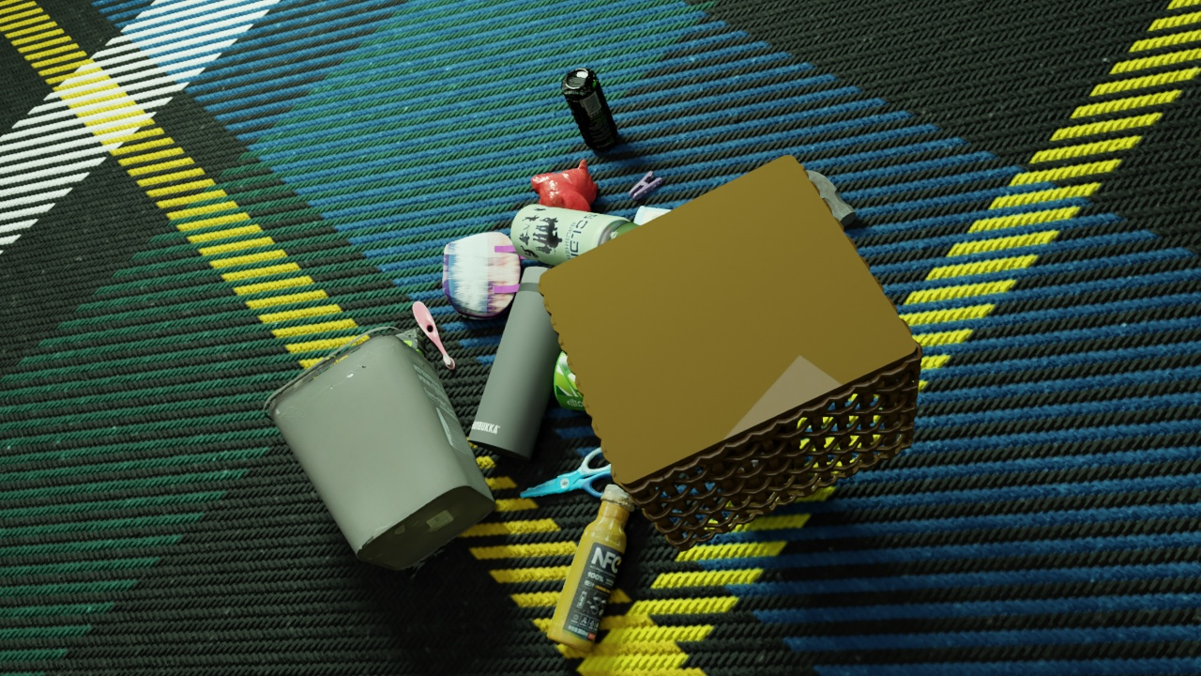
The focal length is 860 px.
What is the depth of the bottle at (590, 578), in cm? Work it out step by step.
Edge pixels: (622, 489), (567, 645)
Physical span parallel to the image plane ≈ 19.1 cm
Span in pixels = √((622 - 567)² + (645 - 489)²) = 165 px
Depth = focal length · physical span / span in pixels = 860 · 19.1 / 165 = 99.6 cm
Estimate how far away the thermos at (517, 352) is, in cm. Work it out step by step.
Edge pixels: (547, 267), (488, 448)
Physical span parallel to the image plane ≈ 24.5 cm
Span in pixels = √((547 - 488)² + (448 - 267)²) = 190 px
Depth = focal length · physical span / span in pixels = 860 · 24.5 / 190 = 110.9 cm
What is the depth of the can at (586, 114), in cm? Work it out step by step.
Edge pixels: (572, 69), (608, 148)
Physical span parallel to the image plane ≈ 12.5 cm
Span in pixels = √((608 - 572)² + (148 - 69)²) = 87 px
Depth = focal length · physical span / span in pixels = 860 · 12.5 / 87 = 123.6 cm
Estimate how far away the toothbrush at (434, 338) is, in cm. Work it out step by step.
Edge pixels: (414, 301), (452, 370)
Physical span parallel to the image plane ≈ 11.1 cm
Span in pixels = √((452 - 414)² + (370 - 301)²) = 79 px
Depth = focal length · physical span / span in pixels = 860 · 11.1 / 79 = 120.8 cm
